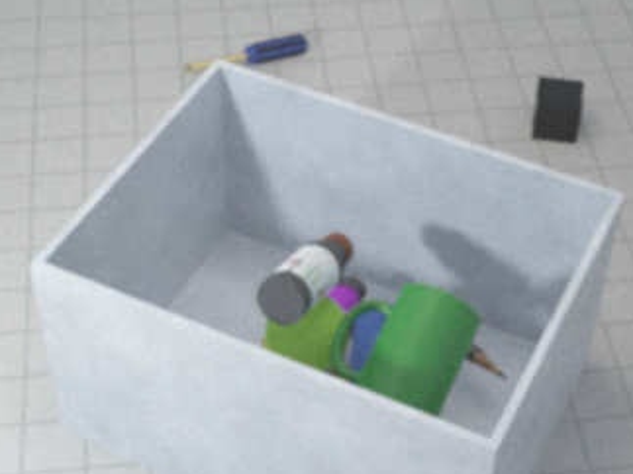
The camera's distance to the screwdriver near (261,51) is greater than its distance to the bottle near (304,279) by 0.51 meters.
Of pixel (473,394) and pixel (441,116), nearest the camera position is pixel (473,394).
Straight-line distance, the screwdriver near (261,51) to the bottle near (304,279): 0.57 meters.
The distance between the lens and the mug near (412,347) is 1.11 meters.
Seen from the camera, pixel (226,449) lies at a depth of 1.16 meters.
Seen from the camera, pixel (240,473) lies at a depth of 1.17 meters.
Along the camera's viewing axis, pixel (216,265) is 1.41 meters out.
Relative to the camera, pixel (547,241) sits at a depth of 1.24 meters.
